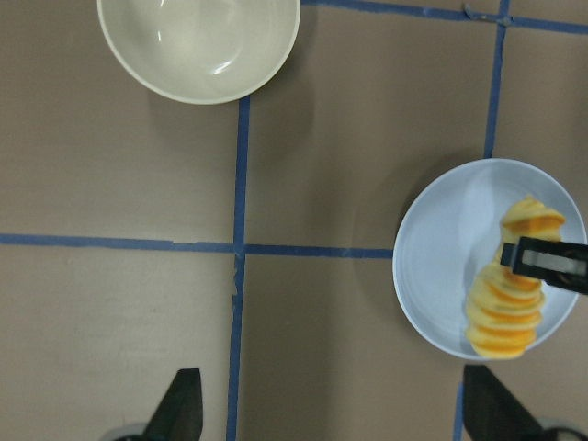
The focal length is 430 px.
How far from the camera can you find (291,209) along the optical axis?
41.6 cm

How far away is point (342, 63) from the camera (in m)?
0.406

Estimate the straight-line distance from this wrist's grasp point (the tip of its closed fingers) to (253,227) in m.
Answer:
0.265

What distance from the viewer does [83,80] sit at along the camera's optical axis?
386mm

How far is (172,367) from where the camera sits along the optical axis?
0.420 metres

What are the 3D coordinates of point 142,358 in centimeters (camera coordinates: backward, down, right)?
(-41.6, 13.3, -15.0)

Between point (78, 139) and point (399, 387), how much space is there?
399 mm

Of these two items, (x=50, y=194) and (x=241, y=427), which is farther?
(x=241, y=427)

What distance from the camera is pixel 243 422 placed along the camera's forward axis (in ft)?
1.420

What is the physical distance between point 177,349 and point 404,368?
233 mm

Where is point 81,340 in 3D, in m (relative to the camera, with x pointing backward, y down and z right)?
(-0.408, 0.113, -0.206)

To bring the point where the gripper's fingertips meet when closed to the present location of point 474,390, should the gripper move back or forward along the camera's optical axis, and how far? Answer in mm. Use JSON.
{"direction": "back", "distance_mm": 25}

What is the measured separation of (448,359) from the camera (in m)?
0.448

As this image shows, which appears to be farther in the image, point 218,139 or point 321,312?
point 321,312

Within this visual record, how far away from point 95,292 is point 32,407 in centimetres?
13.0

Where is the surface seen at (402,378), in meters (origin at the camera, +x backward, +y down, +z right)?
(-0.445, 0.164, 0.111)

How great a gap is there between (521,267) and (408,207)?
0.485 feet

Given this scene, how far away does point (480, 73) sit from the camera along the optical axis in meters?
0.420

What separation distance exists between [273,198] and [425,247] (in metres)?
0.161

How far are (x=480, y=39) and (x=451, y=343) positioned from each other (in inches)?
11.83

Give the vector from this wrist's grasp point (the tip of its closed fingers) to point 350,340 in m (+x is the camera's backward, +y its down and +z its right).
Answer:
(-0.275, 0.063, 0.043)

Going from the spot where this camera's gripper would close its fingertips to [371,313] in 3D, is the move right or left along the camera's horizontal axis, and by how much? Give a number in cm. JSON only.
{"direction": "right", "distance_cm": 6.4}

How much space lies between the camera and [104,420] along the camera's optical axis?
0.419 m

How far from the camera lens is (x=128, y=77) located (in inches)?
15.33

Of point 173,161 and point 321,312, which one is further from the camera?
point 321,312
